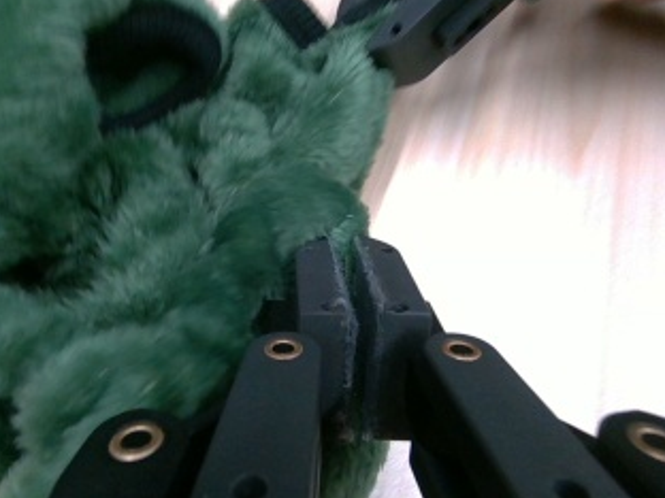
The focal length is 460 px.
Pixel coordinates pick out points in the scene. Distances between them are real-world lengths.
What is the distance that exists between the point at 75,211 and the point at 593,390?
13.4 centimetres

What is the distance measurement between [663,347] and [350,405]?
0.355 feet

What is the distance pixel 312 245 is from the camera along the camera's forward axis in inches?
3.68

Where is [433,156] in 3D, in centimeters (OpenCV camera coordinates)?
(3.3, -3.0, 15.3)

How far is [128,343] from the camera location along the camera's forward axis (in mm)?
77

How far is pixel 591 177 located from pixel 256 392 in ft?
0.481

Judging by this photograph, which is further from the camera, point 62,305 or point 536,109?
point 536,109

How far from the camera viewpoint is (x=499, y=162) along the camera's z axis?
0.514ft

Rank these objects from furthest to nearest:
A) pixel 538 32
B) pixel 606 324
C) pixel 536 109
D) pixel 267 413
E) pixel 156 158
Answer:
pixel 538 32, pixel 536 109, pixel 606 324, pixel 156 158, pixel 267 413

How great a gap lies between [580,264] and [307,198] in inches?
3.69

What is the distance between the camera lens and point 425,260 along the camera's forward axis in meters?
0.134

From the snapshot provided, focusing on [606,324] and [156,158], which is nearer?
[156,158]

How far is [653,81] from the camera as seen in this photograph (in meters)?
0.192

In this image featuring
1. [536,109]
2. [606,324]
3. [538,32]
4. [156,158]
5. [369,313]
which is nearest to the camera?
[369,313]

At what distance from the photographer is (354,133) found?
0.113 metres

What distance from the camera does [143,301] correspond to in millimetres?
88

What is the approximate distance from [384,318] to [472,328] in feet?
0.199

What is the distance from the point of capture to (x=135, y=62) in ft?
0.328

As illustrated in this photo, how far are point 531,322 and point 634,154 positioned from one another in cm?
8.5

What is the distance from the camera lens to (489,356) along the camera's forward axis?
0.071 m

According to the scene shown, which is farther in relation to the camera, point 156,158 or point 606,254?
point 606,254

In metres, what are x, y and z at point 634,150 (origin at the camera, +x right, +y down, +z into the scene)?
(0.108, -0.036, 0.172)

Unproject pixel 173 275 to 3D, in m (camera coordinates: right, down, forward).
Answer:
(-0.032, 0.005, 0.091)
